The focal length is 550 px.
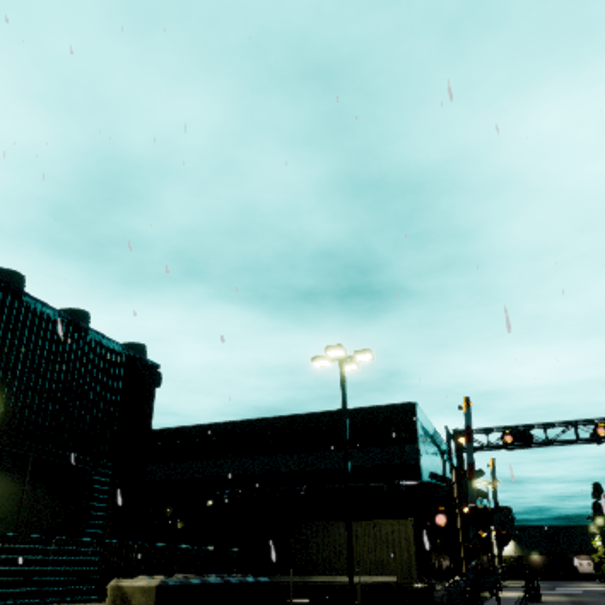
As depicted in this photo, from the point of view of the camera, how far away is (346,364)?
73.2 ft

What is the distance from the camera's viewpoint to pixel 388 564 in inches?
947

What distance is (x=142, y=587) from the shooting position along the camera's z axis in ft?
25.5

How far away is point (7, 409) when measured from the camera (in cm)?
900

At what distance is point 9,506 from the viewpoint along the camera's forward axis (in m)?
8.79

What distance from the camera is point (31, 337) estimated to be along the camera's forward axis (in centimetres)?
979

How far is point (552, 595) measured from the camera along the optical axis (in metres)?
51.4

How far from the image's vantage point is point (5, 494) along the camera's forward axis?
8779mm

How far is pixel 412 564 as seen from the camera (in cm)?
2367
